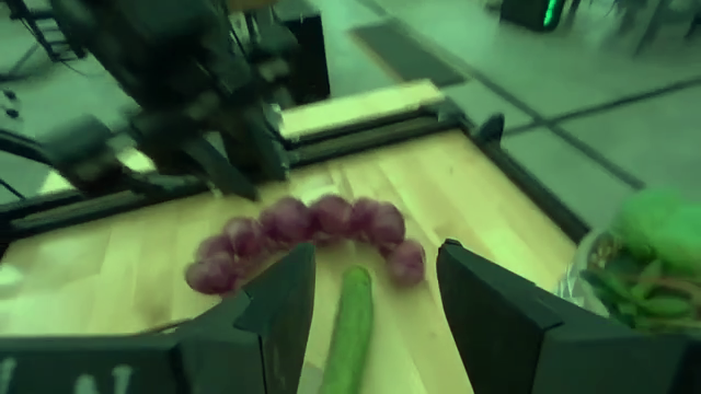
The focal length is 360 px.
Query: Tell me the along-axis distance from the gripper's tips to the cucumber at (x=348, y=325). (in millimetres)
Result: 178 mm
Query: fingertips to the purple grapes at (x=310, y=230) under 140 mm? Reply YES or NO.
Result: NO
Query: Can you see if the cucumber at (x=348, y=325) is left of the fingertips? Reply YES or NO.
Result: YES
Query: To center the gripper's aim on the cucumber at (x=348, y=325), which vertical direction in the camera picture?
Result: down
